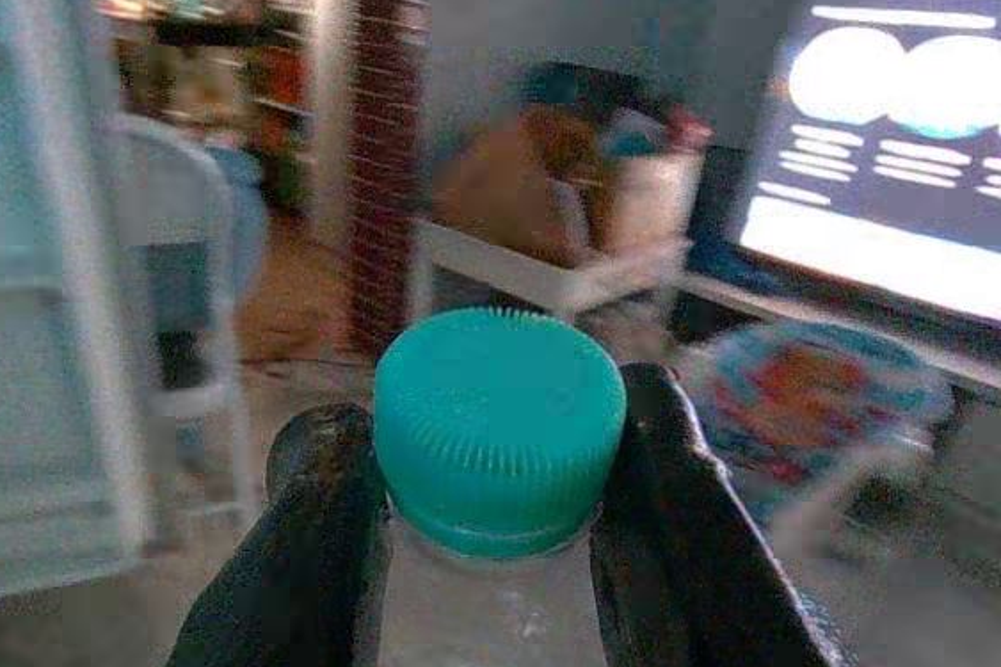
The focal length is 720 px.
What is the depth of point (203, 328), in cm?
98.0
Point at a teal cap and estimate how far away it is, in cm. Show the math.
Position in the image: (500, 406)
Opposite edges: (376, 433), (619, 433)
Apparent size = 619 - 376 = 243 px
Physical size ≈ 2.8 cm
Depth = focal length · physical size / apparent size = 720 · 2.8 / 243 = 8.3 cm
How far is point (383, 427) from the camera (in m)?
0.084
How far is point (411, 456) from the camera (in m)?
0.079
